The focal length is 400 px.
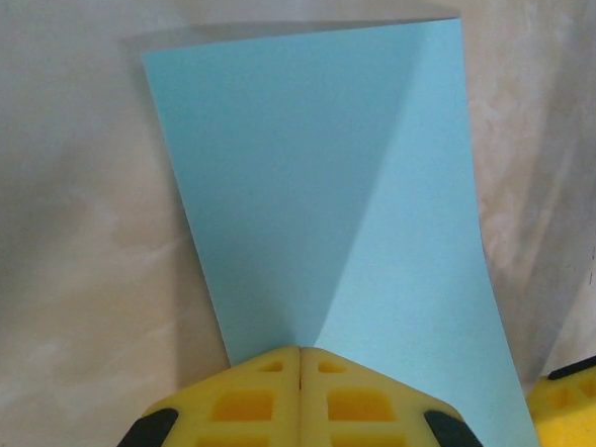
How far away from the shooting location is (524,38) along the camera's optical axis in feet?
0.470

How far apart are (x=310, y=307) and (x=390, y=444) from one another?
40mm

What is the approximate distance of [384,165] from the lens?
0.349 feet

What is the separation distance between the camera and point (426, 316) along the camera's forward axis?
125mm

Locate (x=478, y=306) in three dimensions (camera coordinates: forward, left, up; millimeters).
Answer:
(144, -65, -30)

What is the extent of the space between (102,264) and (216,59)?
0.043 meters

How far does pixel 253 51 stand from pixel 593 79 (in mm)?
183

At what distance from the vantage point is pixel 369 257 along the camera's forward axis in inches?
4.22

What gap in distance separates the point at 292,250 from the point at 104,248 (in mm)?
40

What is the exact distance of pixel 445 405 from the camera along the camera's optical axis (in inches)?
2.62

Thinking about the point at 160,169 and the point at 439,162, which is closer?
the point at 160,169

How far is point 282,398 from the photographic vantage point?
2.69 inches

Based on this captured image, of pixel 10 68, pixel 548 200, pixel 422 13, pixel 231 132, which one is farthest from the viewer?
pixel 548 200

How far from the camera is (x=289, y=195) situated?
0.294 ft

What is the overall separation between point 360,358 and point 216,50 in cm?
8.5

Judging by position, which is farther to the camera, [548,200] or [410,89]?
[548,200]

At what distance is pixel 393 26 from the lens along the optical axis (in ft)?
0.338

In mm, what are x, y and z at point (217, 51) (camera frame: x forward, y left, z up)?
(76, 15, 33)

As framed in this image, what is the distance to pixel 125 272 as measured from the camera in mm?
70

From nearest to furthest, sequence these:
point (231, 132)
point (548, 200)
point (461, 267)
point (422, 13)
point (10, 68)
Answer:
point (10, 68), point (231, 132), point (422, 13), point (461, 267), point (548, 200)

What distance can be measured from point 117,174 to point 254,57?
0.036 meters

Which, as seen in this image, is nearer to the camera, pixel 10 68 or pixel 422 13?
pixel 10 68

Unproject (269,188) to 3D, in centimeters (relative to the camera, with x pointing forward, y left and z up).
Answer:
(8.6, 0.6, 0.8)
